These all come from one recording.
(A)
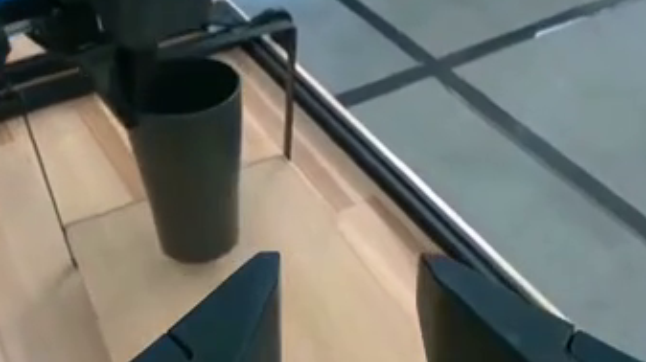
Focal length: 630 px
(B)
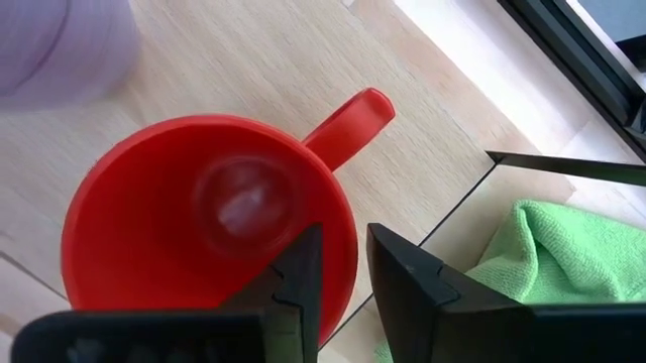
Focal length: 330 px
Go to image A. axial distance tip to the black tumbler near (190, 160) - 11.2in
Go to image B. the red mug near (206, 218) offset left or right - left by 2.5in
